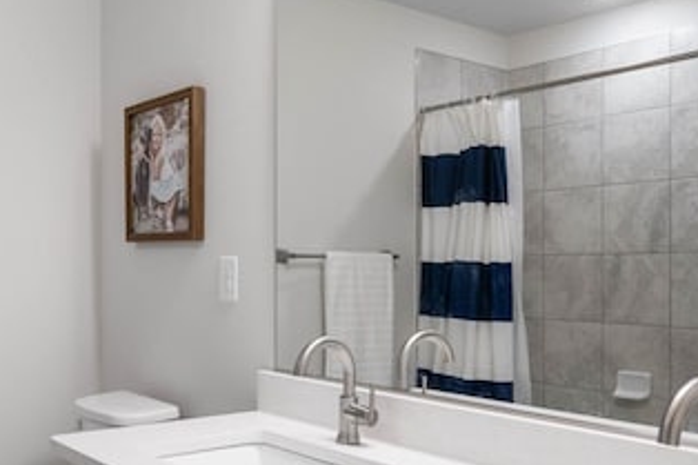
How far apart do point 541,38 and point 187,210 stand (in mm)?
1212

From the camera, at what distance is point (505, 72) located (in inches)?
58.3

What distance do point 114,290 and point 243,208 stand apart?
816 millimetres

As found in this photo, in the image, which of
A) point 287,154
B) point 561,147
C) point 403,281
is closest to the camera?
point 561,147

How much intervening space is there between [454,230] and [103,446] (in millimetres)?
833

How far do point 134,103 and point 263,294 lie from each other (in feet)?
3.12

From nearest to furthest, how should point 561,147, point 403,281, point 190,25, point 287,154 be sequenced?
point 561,147 → point 403,281 → point 287,154 → point 190,25

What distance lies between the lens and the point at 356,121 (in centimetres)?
182

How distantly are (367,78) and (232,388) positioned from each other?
3.08 feet

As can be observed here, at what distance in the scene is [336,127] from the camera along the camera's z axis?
6.13 ft

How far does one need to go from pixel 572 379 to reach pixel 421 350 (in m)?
0.36

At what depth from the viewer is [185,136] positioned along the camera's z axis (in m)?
2.30

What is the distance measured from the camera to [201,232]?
226cm

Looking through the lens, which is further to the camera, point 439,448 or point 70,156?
point 70,156

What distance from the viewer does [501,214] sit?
4.92 feet

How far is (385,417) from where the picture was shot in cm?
164

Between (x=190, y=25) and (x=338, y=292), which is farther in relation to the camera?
(x=190, y=25)

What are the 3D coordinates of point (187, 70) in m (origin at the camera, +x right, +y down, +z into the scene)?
(-0.49, -0.49, 2.36)

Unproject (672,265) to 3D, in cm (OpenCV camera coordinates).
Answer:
(49, 5, 124)

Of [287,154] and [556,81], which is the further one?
[287,154]

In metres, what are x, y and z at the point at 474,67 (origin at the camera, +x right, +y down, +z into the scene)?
(0.24, -0.32, 1.54)

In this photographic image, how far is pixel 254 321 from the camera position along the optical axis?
2094 millimetres

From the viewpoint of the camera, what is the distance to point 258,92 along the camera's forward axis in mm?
2094
